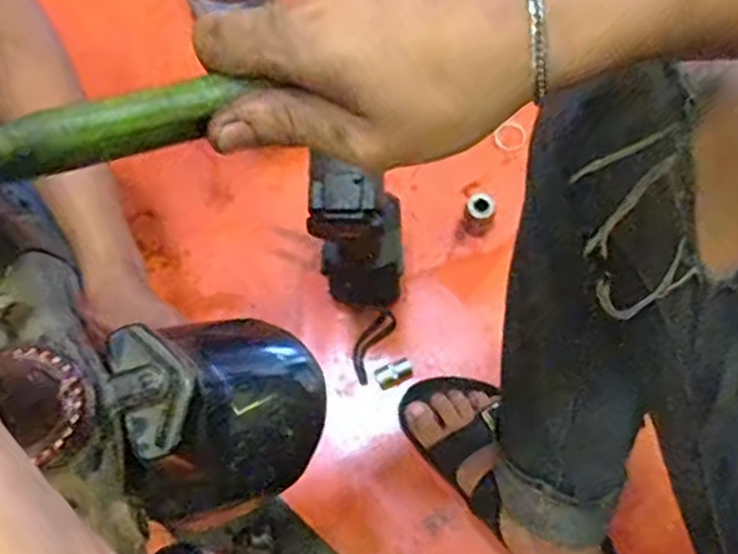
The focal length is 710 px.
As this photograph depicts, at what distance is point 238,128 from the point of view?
0.916ft

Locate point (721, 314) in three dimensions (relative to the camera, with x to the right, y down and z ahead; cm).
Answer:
(19.4, 2.1, 38.0)

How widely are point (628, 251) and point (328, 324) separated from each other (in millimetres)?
446

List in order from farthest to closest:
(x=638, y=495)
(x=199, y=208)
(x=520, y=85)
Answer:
1. (x=199, y=208)
2. (x=638, y=495)
3. (x=520, y=85)

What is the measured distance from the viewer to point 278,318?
81.3cm

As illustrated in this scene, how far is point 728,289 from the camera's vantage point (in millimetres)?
370

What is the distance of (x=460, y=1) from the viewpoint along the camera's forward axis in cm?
25.0

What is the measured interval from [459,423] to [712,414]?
13.12 inches

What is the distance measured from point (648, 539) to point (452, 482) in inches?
8.02

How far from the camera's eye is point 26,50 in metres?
0.572

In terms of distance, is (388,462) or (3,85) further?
(388,462)

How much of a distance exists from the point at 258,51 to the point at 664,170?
22.0 cm

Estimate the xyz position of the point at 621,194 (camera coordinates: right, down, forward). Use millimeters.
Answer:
(138, -44, 387)

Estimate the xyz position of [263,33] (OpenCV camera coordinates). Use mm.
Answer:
(-36, -83, 264)

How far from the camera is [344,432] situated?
0.745 meters

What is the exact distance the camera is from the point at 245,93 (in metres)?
0.284

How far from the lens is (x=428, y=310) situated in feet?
2.674

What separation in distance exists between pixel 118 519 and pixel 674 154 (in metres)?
0.319

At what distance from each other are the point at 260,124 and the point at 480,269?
566 mm

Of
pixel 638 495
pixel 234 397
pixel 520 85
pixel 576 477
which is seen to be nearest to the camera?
pixel 520 85

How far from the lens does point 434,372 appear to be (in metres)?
0.757

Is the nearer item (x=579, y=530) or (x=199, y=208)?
(x=579, y=530)
